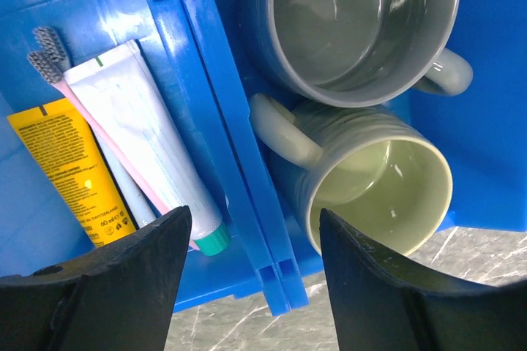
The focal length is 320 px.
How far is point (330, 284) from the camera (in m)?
0.122
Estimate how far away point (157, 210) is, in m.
0.253
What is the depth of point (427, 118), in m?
0.226
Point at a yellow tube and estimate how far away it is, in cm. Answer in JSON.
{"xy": [51, 127], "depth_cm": 20.9}
